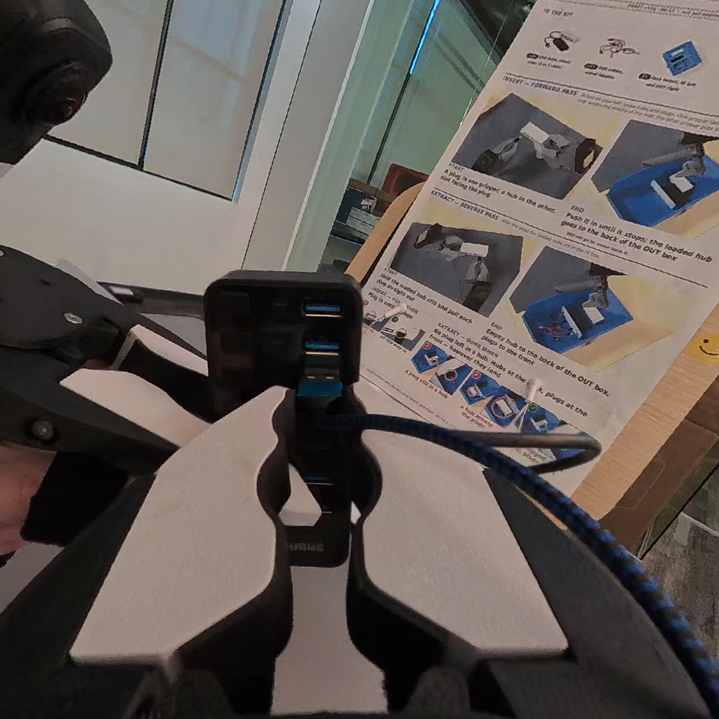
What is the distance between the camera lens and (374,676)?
1.067 ft

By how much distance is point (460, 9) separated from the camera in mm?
4502

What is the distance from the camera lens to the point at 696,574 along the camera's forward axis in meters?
2.577

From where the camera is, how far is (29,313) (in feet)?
0.469

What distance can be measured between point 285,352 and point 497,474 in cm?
8.2

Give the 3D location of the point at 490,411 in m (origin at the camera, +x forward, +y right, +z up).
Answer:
(0.426, 0.112, -0.050)

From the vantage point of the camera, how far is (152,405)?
0.145 meters

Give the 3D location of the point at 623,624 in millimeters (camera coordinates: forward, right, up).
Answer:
(65, 36, -37)

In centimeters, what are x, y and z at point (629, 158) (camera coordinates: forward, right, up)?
(44.5, 22.3, 16.1)

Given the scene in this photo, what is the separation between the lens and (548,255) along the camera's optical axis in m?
0.453

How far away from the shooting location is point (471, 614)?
2.57 inches

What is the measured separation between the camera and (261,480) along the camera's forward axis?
0.297ft

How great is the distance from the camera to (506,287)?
0.462 metres
